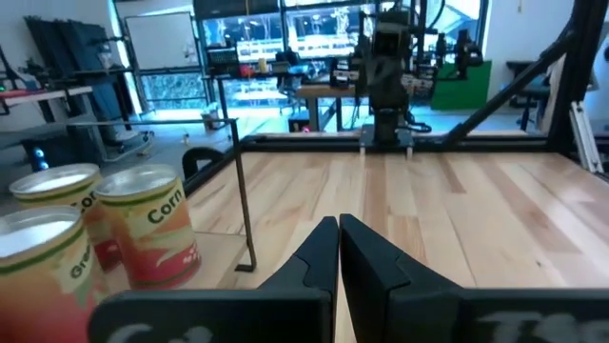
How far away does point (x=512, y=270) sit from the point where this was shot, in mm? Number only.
341
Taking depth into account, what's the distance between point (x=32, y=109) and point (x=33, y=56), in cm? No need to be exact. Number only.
92
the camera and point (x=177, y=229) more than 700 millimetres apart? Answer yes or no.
no
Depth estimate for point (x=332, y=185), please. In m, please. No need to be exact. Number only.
0.59
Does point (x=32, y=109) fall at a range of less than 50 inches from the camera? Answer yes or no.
no
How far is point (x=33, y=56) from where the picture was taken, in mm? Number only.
3649
